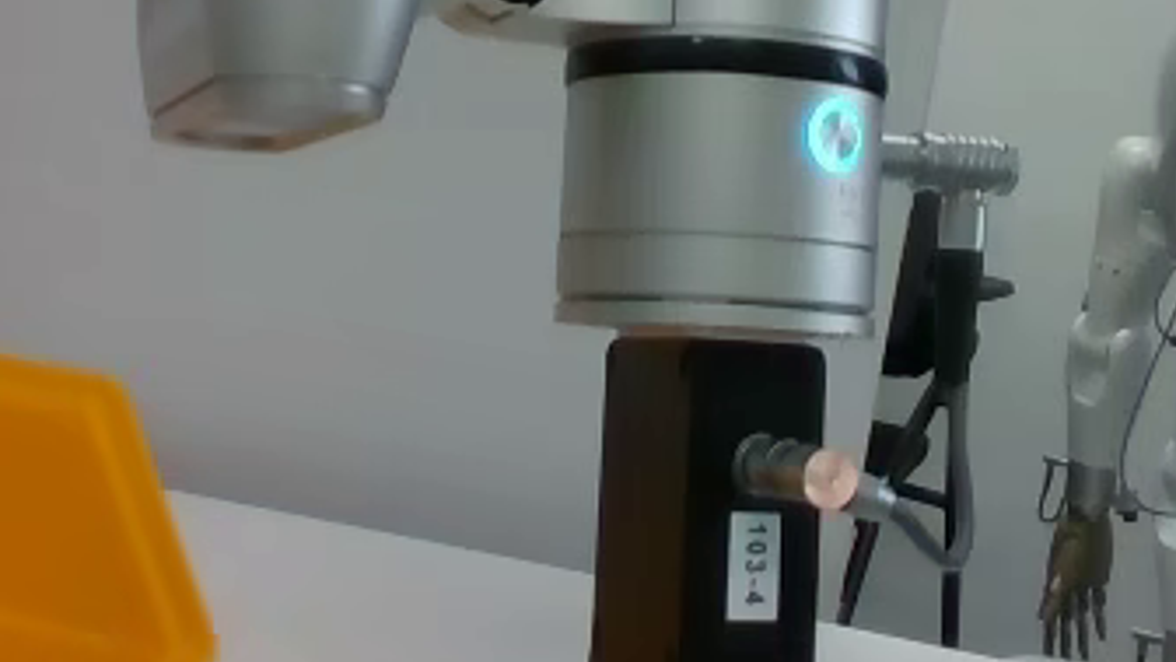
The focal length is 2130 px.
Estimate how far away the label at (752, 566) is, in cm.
39.4
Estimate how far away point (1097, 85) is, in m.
2.751
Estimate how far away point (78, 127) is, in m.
0.873
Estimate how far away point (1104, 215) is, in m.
2.307
